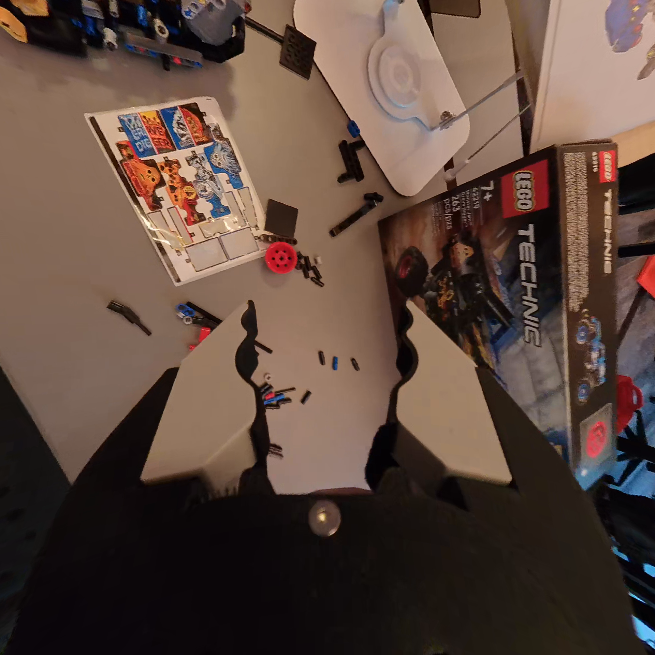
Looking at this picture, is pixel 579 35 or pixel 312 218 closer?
pixel 579 35

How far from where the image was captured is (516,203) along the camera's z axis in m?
0.194

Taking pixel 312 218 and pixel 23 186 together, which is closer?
pixel 23 186

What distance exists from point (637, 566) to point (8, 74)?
3.525 m

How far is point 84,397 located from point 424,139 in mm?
461

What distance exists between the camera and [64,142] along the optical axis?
0.213 meters

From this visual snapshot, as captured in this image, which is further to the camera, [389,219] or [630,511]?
[630,511]

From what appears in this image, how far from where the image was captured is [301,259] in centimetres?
30.2

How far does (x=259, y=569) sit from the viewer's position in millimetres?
43

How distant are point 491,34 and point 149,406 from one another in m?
0.601

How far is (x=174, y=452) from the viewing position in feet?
0.209

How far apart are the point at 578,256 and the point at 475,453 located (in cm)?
19.7

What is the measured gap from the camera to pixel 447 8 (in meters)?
0.350

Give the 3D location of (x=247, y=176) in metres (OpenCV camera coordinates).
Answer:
(-0.078, -0.148, 0.270)

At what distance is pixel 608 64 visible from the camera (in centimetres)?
17.6

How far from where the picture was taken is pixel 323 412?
331 mm

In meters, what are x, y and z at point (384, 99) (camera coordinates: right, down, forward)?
(0.066, -0.262, 0.316)
